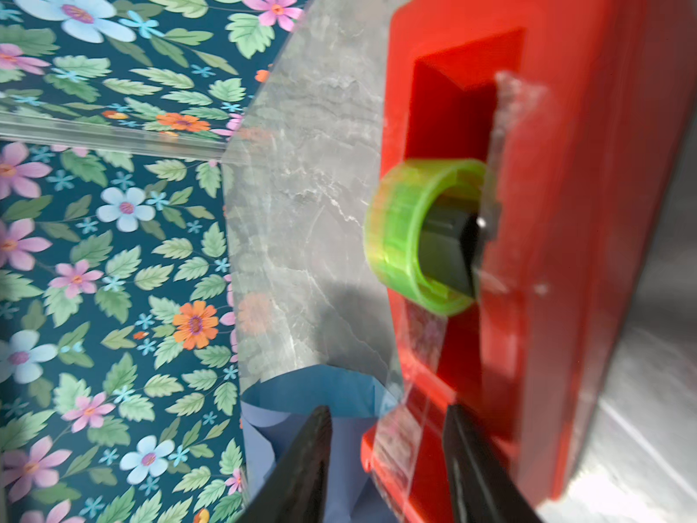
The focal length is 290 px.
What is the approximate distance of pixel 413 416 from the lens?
0.328ft

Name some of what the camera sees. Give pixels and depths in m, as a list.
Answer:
- green tape roll (405, 235): 0.068 m

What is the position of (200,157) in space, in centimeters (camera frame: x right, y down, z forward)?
(-34.6, -23.5, 74.1)

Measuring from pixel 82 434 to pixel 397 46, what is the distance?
87.7cm

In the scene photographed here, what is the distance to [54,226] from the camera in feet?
2.092

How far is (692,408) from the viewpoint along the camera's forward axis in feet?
0.248

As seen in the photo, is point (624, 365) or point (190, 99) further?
point (190, 99)

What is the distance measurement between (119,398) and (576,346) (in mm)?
855

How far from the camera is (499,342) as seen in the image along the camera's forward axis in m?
0.064

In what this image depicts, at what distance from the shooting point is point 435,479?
89 millimetres

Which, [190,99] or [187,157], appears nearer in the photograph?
[190,99]

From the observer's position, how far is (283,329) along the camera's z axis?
0.409 metres

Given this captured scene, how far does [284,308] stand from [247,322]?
0.784 feet

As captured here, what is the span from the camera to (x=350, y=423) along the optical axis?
17.2 centimetres

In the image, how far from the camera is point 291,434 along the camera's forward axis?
0.184m

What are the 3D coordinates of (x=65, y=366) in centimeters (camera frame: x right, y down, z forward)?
(-54.1, 18.8, 65.0)

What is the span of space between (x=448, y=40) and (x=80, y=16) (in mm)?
471

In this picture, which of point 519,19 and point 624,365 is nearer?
point 519,19
